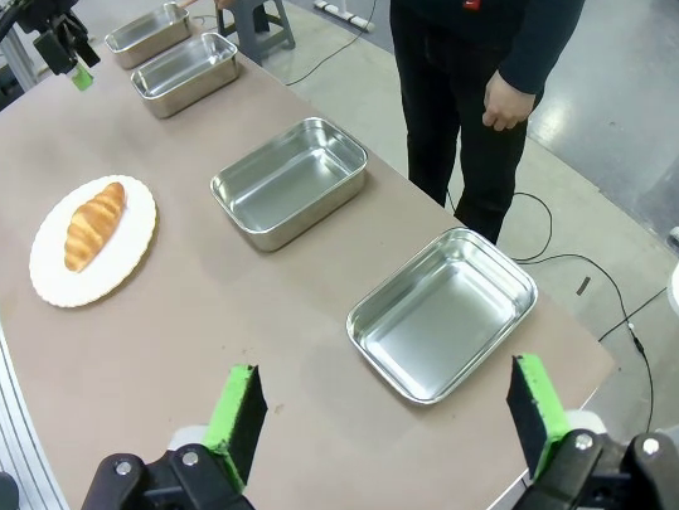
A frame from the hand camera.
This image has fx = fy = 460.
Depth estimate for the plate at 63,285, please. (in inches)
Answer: 22.1 in
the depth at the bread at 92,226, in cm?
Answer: 56.9 cm
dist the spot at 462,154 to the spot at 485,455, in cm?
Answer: 81.0 cm
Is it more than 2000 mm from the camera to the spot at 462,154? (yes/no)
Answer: no
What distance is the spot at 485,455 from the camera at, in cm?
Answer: 41.5 cm
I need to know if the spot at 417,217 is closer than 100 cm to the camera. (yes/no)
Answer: yes
